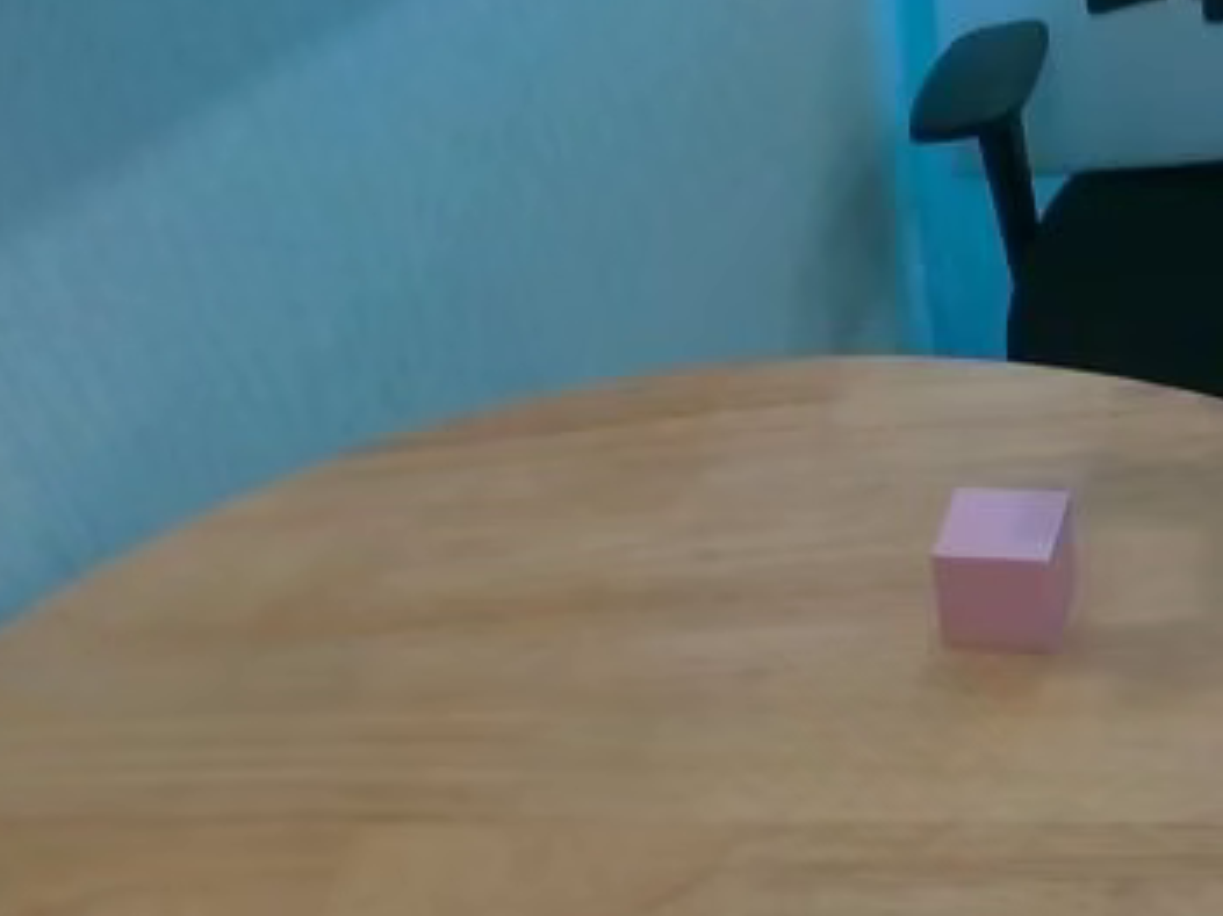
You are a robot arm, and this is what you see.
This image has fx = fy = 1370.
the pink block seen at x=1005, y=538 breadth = 4 cm
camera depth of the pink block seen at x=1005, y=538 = 35 cm
